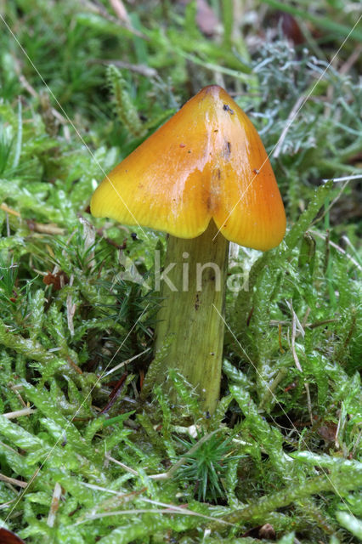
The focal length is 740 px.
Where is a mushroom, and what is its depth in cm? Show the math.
Pixel: (198, 223)
Edges: (200, 90), (203, 406)
Size in pixels = √((203 − 200)² + (406 − 90)²) = 316 px
Actual size ≈ 5.1 cm
Distance from the camera = focal length × actual size ÷ size in pixels = 740 × 5.1 ÷ 316 = 11.9 cm
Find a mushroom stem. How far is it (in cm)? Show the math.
Pixel: (195, 312)
Edges: (203, 407), (212, 220)
Size in pixels = √((212 − 203)² + (407 − 220)²) = 187 px
Actual size ≈ 3.3 cm
Distance from the camera = focal length × actual size ÷ size in pixels = 740 × 3.3 ÷ 187 = 13.1 cm
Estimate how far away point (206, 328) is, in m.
0.13
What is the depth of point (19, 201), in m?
0.17
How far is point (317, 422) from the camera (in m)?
0.13
